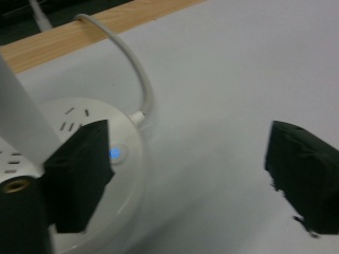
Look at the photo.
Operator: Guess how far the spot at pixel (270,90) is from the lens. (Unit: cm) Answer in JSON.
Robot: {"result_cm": 22.6}
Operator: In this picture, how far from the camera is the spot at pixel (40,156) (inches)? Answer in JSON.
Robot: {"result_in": 5.1}
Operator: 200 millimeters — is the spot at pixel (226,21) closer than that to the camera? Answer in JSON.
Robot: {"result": false}
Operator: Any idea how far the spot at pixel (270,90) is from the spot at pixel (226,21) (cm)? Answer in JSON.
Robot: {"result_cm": 12.3}
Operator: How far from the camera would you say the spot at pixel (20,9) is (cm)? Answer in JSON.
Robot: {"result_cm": 131.8}
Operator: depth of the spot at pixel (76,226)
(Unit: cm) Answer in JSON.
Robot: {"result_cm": 7.2}
